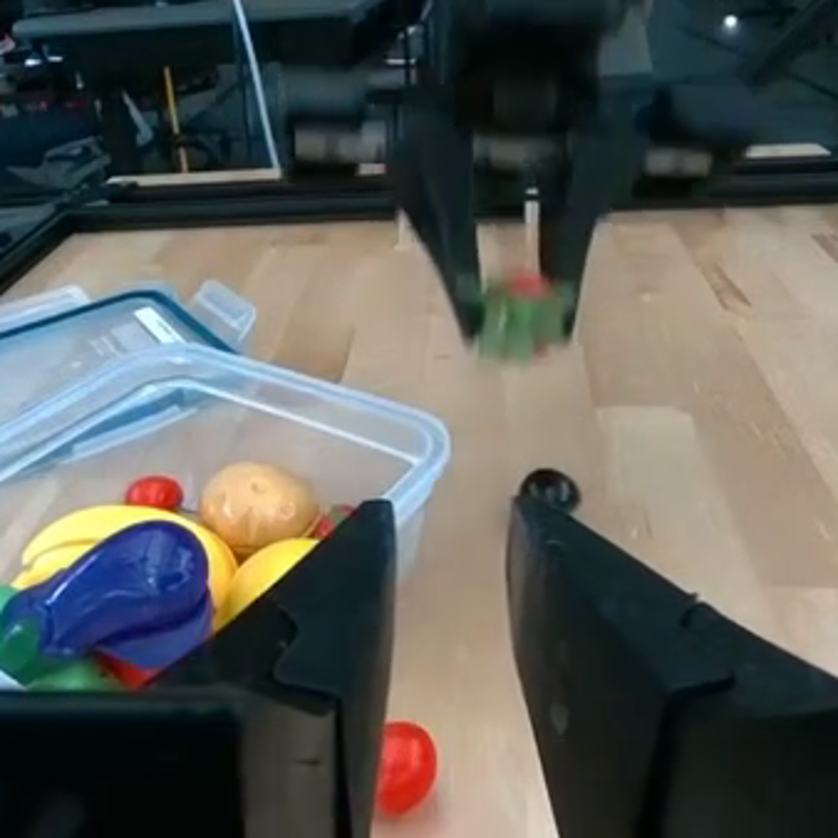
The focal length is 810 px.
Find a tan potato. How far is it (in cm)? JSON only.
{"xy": [256, 504], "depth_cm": 32.0}
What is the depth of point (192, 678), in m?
0.06
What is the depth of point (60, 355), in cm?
51.2
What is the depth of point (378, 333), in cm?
51.4
